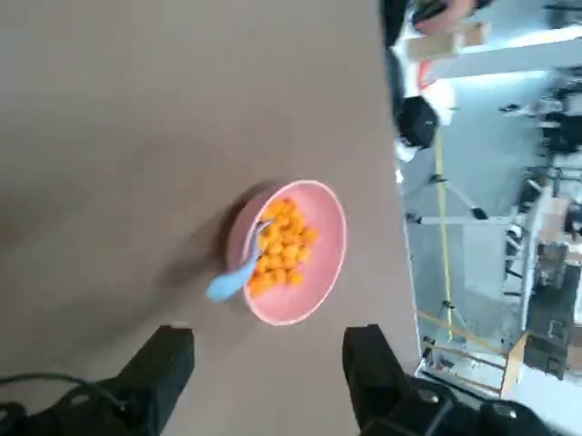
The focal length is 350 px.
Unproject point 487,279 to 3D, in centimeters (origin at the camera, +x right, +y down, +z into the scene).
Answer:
(139.2, 41.3, 250.6)

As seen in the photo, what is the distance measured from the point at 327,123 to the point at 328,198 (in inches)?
4.50

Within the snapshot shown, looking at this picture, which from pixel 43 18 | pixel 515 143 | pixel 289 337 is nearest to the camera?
pixel 43 18

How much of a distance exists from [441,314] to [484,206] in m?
1.40

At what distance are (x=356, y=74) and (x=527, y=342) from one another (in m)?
2.81

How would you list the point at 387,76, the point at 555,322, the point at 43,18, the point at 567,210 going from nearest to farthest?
1. the point at 43,18
2. the point at 387,76
3. the point at 567,210
4. the point at 555,322

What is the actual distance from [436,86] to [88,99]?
7.528 feet

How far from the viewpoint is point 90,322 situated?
0.817ft

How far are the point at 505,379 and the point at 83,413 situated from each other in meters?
2.84

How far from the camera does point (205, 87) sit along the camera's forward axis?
287 mm

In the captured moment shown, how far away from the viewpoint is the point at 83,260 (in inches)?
9.41

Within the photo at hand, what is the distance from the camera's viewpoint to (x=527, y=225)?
2069 mm

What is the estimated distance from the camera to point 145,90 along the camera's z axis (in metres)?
0.25

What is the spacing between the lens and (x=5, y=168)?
7.90 inches

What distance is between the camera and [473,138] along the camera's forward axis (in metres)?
3.20

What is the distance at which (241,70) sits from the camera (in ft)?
1.02

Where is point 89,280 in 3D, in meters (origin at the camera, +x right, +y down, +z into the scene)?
(-0.143, 0.041, 0.244)

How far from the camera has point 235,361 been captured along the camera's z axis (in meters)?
0.36

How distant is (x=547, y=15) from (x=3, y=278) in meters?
5.75

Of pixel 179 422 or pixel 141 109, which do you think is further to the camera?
pixel 179 422

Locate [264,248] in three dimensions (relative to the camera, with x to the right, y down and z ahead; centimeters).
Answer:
(-2.9, 2.6, 34.1)

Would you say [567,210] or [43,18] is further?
[567,210]

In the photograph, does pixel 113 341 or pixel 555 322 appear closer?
pixel 113 341
